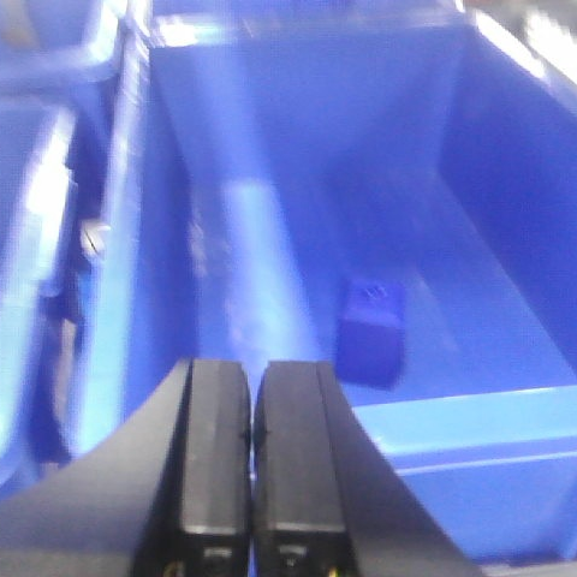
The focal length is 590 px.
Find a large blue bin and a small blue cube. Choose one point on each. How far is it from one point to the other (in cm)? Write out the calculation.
Large blue bin: at (412, 155), depth ~ 66.8 cm
Small blue cube: at (369, 331), depth ~ 41.2 cm
Difference in the image plane ~ 19.7 cm
Depth difference = 66.8 - 41.2 = 25.6 cm
Distance = sqrt(difference in the image plane**2 + depth difference**2) = sqrt(19.7**2 + 25.6**2) = 32.3 cm
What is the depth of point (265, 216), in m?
0.633
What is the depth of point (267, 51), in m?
0.592
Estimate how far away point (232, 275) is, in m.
0.561
